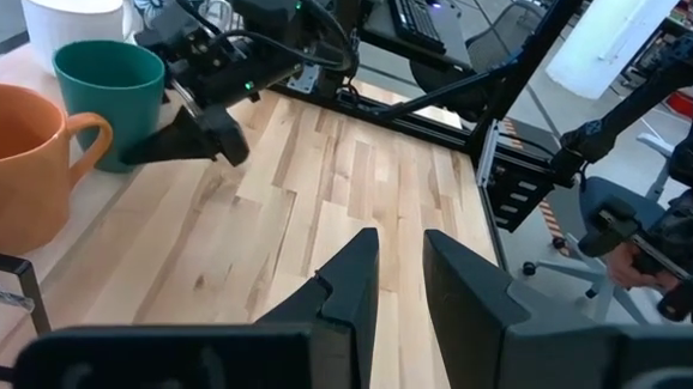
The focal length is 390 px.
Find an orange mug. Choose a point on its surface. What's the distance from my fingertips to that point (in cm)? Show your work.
Where the fingertips would meet: at (402, 245), depth ≈ 11.0 cm
Orange mug: at (23, 163), depth ≈ 23.2 cm
Forward = object depth − fingertip depth = 23.2 − 11.0 = 12.2 cm
Right of the fingertips ≈ -21.7 cm
Down from the fingertips ≈ -2.8 cm
Distance = √(forward² + right² + down²) = √(12.2² + (-21.7)² + (-2.8)²) = 25.1 cm
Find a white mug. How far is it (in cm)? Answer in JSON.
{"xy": [68, 12], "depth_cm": 37.5}
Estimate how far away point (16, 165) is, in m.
0.229
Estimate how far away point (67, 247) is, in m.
0.298
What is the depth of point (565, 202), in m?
2.300
